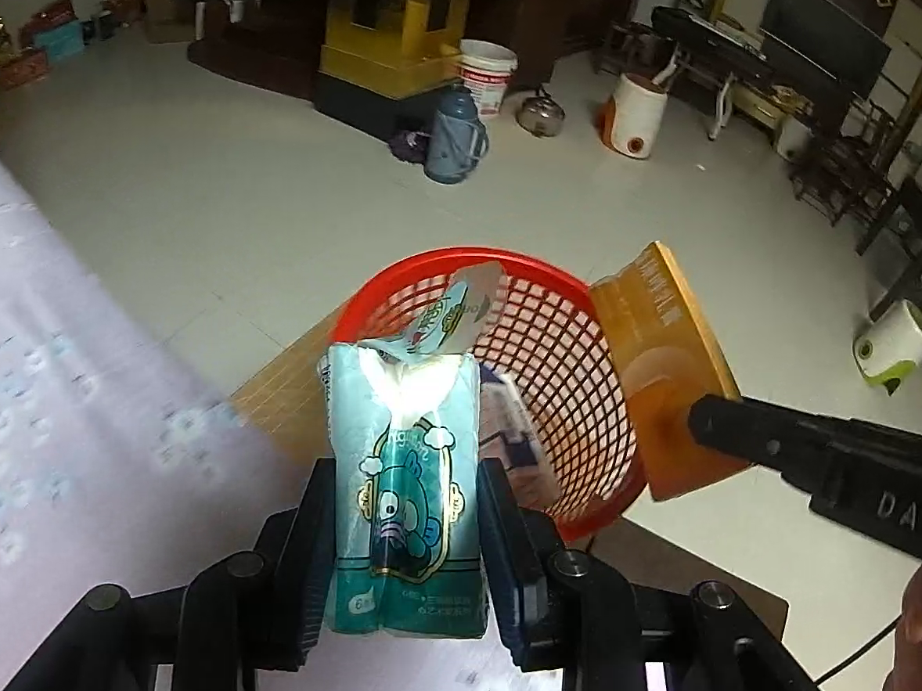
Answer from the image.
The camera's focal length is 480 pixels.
the teal tissue pack breadth - 0.032 m
